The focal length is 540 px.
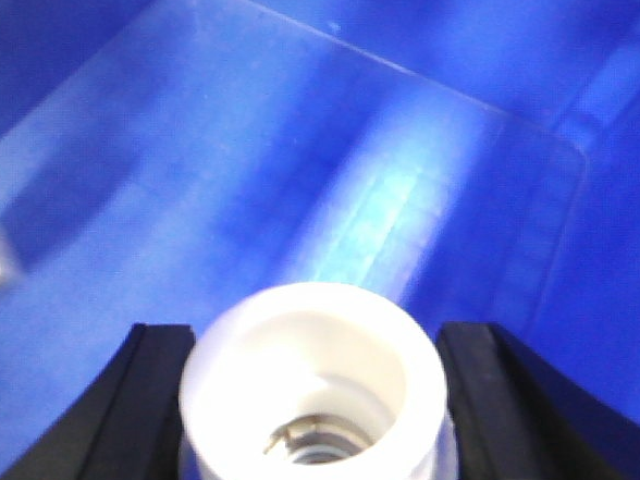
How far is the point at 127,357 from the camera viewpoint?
100 mm

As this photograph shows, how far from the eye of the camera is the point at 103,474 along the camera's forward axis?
74mm

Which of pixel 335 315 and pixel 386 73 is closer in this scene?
pixel 335 315

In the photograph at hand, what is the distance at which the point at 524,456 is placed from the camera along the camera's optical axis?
0.262ft

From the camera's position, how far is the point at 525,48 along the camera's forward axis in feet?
1.066

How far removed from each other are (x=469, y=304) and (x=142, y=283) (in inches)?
7.03

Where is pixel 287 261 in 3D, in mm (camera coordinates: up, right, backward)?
(-12, -18, -303)

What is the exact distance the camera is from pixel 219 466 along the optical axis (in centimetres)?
8.2

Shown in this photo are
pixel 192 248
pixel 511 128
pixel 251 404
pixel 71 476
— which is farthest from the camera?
pixel 511 128

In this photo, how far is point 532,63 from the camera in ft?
1.086

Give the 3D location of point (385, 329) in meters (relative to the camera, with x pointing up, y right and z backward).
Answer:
(-0.017, 0.012, -0.102)

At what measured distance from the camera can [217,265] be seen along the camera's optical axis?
0.300 metres

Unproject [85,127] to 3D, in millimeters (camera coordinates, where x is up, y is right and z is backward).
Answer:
(70, -145, -331)

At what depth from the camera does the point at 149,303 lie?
286 millimetres

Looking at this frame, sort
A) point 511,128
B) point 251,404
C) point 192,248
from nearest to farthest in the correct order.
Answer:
point 251,404, point 192,248, point 511,128

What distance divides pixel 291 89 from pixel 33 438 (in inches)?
9.79

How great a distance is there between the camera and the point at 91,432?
0.269 ft

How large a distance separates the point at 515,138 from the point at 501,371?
0.293 meters

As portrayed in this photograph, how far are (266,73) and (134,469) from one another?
326 millimetres

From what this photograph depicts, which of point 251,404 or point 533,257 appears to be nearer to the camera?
point 251,404

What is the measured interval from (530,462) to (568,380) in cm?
2.1

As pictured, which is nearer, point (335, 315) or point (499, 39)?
point (335, 315)
